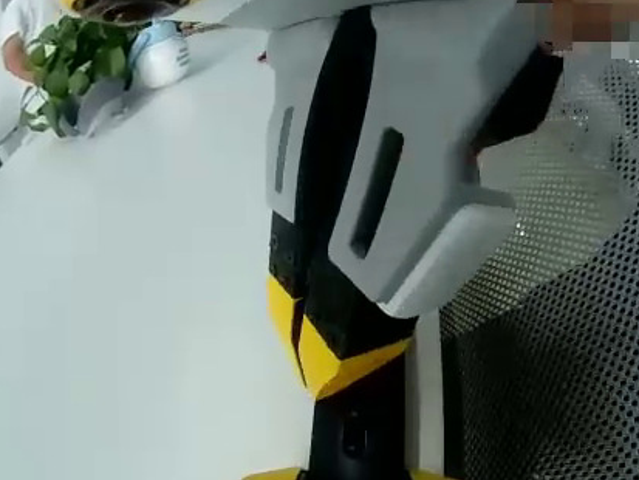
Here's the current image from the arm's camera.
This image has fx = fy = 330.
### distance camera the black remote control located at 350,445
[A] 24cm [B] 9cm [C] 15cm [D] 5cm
[B]

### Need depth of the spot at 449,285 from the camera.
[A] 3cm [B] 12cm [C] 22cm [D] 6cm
[D]

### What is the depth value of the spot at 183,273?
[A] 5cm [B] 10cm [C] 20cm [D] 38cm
[C]

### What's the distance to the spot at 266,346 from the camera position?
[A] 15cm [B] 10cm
[A]

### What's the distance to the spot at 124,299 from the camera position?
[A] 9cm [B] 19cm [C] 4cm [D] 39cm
[B]

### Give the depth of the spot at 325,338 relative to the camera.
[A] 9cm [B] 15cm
[A]

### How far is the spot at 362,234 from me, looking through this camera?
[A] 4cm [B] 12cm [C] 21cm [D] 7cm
[D]

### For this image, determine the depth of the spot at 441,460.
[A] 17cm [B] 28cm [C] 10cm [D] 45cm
[C]

